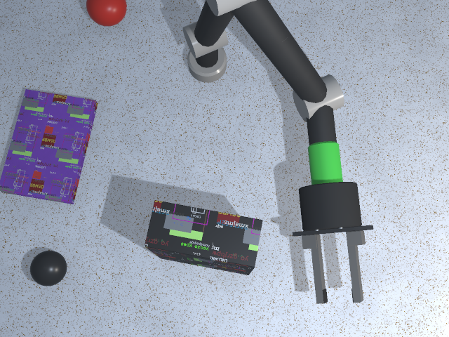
[INFO] the spot at (205,12) observed depth (centimeters): 67
[INFO] lens-to-ball at pixel (48,268) distance (centimeters): 83
[INFO] depth of the box at pixel (203,237) (centimeters): 71
[INFO] lens-to-book at pixel (48,147) distance (centimeters): 92
[INFO] distance from camera to the spot at (24,158) (centimeters): 91
[INFO] range to the spot at (48,305) (centimeters): 87
[INFO] the spot at (216,214) observed depth (centimeters): 71
